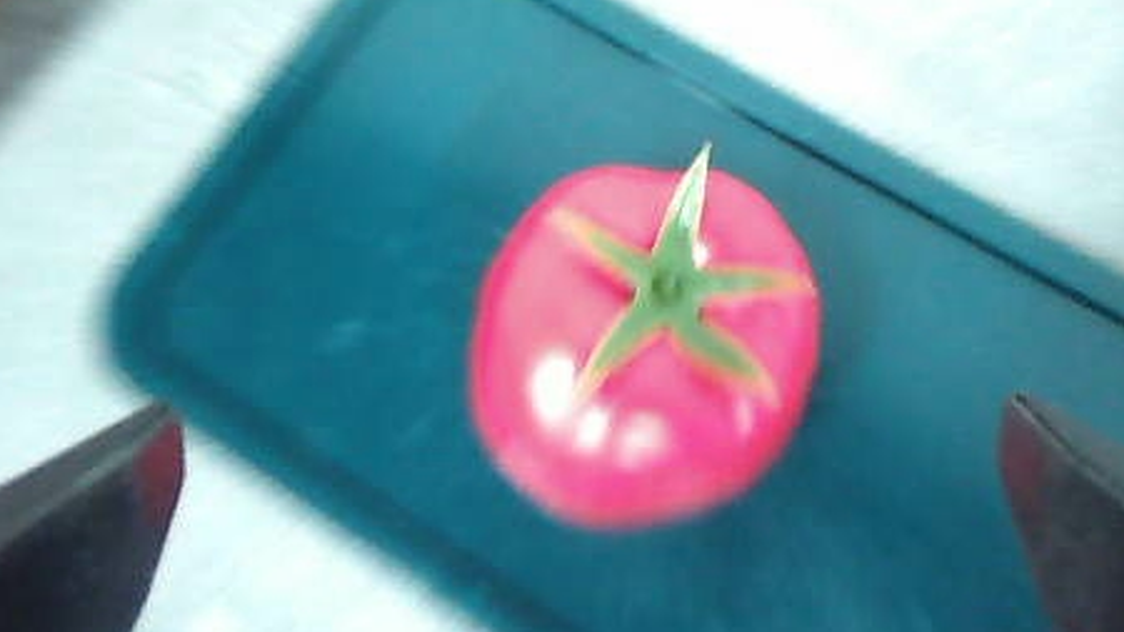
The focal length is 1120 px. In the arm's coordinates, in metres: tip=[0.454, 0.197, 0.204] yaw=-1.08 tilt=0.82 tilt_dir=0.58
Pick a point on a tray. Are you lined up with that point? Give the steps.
Tray: at (373, 218)
Where the gripper would land, going straight down: (647, 580)
Error right in the picture ~ -0.074 m
Error up in the picture ~ 0.091 m
Picture right, in the arm's axes = (cos(yaw), sin(yaw)) = (cos(-1.08), sin(-1.08)) = (0.471, -0.882)
Picture up, in the arm's axes = (-sin(yaw), cos(yaw)) = (0.882, 0.471)
Move = error right * picture right + error up * picture up = -0.074 * (0.471, -0.882) + 0.091 * (0.882, 0.471) = (0.045, 0.108) m
Target = tip + move = (0.454, 0.197) + (0.045, 0.108) = (0.499, 0.305) m
Length of the move = sqrt(0.045**2 + 0.108**2) = 0.117 m
Lined up (within 0.02 m)? 0.117 >= 0.02, so no
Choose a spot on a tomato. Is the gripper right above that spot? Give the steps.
Tomato: at (643, 343)
Where the gripper would land, going straight down: (647, 580)
Error right in the picture ~ 0.002 m
Error up in the picture ~ 0.039 m
Picture right, in the arm's axes = (cos(yaw), sin(yaw)) = (cos(-1.08), sin(-1.08)) = (0.471, -0.882)
Picture up, in the arm's axes = (-sin(yaw), cos(yaw)) = (0.882, 0.471)
Move = error right * picture right + error up * picture up = 0.002 * (0.471, -0.882) + 0.039 * (0.882, 0.471) = (0.035, 0.017) m
Target = tip + move = (0.454, 0.197) + (0.035, 0.017) = (0.489, 0.214) m
Length of the move = sqrt(0.035**2 + 0.017**2) = 0.039 m
Lined up (within 0.02 m)? 0.039 >= 0.02, so no
